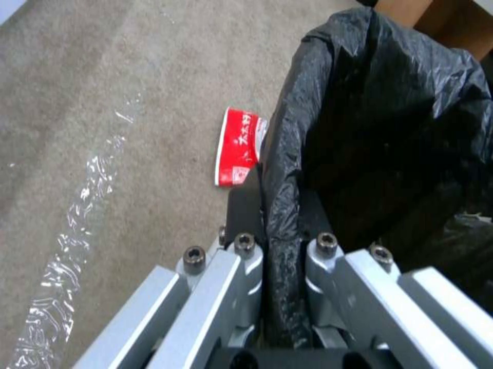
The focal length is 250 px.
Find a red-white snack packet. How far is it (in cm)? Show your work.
Pixel: (244, 128)
Endpoints: (231, 185), (248, 112)
Apparent size = sqrt((248 - 231)^2 + (185 - 112)^2) = 75 px
Real size ≈ 14.7 cm
Distance = focal length * real size / apparent size = 250 * 14.7 / 75 = 49.0 cm
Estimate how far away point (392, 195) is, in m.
0.199
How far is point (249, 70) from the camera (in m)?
0.670
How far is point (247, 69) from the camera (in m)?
0.669
